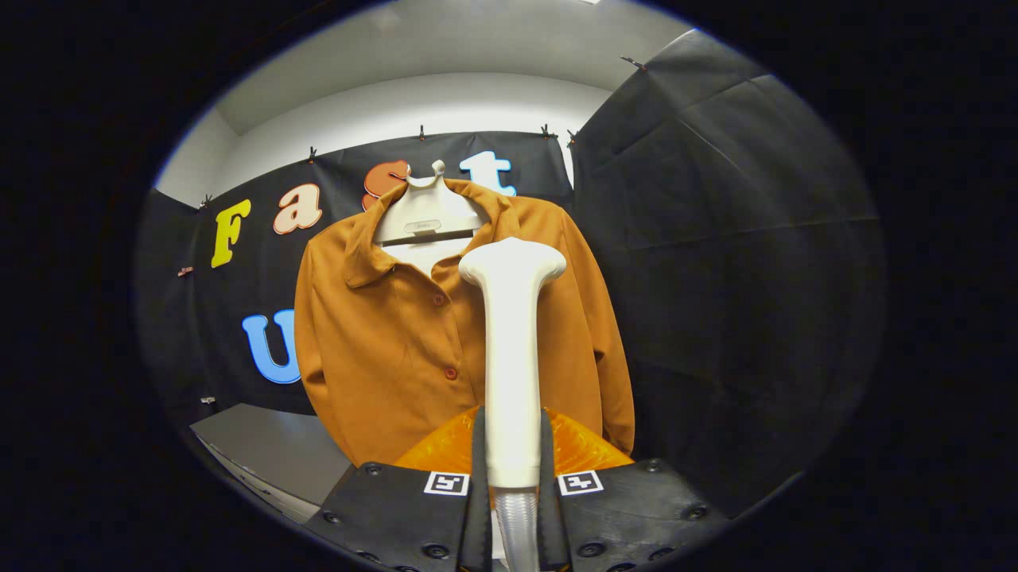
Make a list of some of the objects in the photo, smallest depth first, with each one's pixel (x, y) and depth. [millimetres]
- orange-brown shirt: [388, 351], 297 mm
- blue letter: [483, 168], 932 mm

